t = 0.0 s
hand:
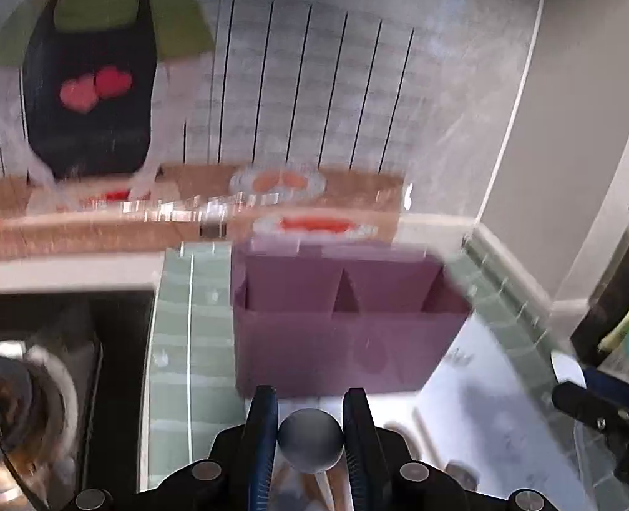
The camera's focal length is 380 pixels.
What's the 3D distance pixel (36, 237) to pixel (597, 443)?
72.1 cm.
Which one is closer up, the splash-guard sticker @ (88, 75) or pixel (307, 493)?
Pixel (307, 493).
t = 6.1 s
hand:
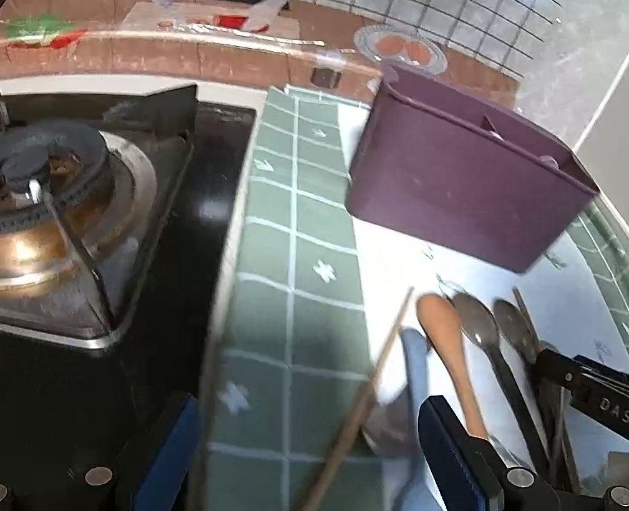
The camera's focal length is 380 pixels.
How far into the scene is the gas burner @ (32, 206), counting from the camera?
17.4 cm.
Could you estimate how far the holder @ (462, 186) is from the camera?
25.7 cm.
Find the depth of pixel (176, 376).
16.6 cm.
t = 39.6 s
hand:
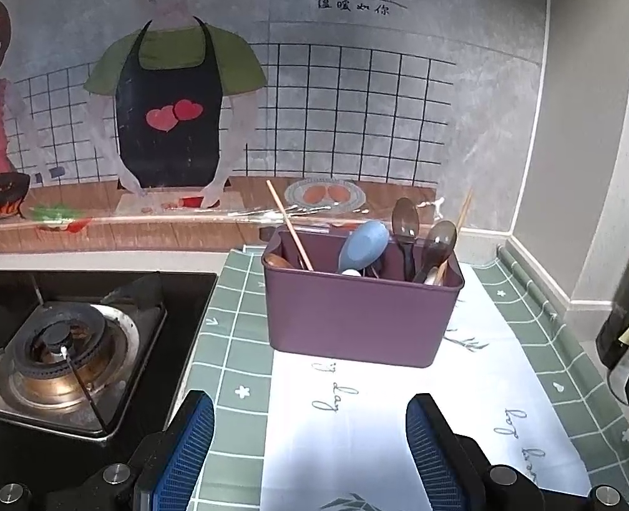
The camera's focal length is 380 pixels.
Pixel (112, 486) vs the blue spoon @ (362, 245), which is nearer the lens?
Pixel (112, 486).
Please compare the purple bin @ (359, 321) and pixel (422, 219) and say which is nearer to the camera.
The purple bin @ (359, 321).
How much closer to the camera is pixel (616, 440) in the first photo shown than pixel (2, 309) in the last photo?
29.0 cm.
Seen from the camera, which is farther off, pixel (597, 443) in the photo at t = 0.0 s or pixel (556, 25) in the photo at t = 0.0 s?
Pixel (556, 25) in the photo at t = 0.0 s.
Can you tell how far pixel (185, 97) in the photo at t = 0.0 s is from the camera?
38.2 cm.
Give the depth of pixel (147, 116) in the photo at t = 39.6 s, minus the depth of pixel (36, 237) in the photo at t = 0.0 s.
9.4 cm.
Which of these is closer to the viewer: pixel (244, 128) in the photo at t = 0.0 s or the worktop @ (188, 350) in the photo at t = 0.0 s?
The worktop @ (188, 350) in the photo at t = 0.0 s.
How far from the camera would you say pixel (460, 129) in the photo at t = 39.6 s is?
51.4 cm.
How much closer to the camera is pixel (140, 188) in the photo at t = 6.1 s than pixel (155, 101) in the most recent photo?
24.5 cm.
